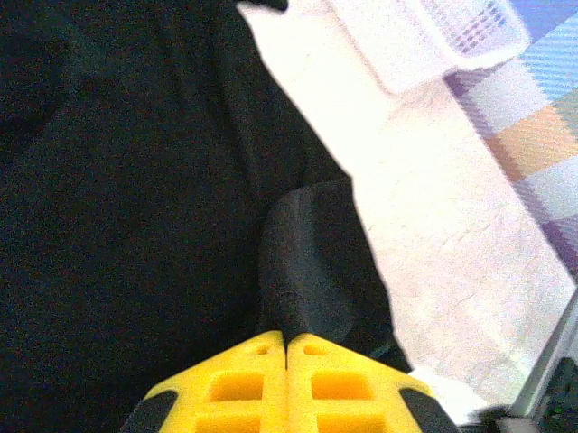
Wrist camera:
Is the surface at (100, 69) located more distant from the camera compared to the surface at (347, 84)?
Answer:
No
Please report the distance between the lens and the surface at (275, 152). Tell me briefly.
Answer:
The depth is 325 millimetres.
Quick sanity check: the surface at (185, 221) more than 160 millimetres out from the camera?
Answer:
Yes
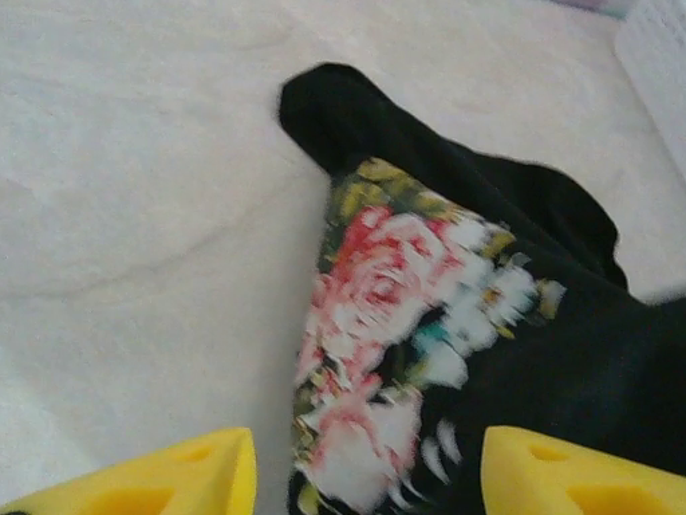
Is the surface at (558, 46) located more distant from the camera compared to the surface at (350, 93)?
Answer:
Yes
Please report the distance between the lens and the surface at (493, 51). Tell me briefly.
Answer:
The depth is 528 millimetres.
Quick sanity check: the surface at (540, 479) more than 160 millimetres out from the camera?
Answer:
No
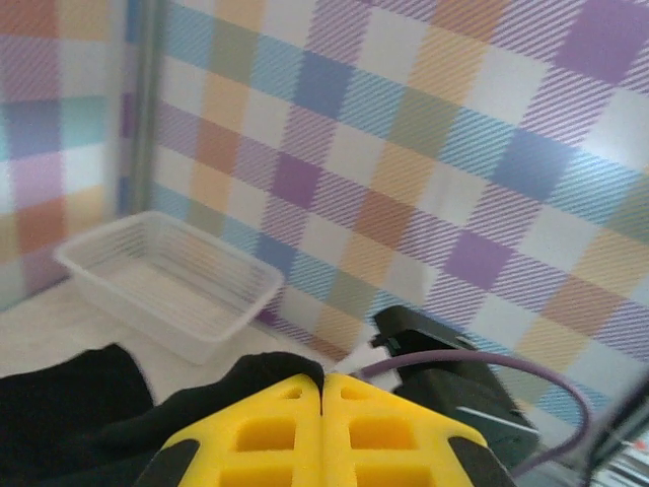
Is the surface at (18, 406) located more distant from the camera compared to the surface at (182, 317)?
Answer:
No
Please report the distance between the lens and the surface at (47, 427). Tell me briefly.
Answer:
The depth is 523 millimetres.
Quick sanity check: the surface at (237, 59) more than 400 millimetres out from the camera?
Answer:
Yes
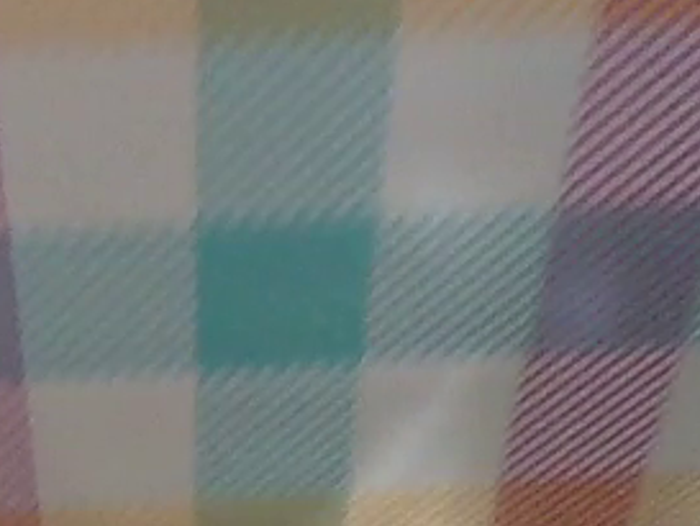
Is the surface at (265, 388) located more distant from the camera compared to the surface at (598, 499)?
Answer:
No
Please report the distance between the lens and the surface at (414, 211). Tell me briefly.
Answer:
The depth is 496 millimetres.
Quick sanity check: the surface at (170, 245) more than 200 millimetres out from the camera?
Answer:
Yes
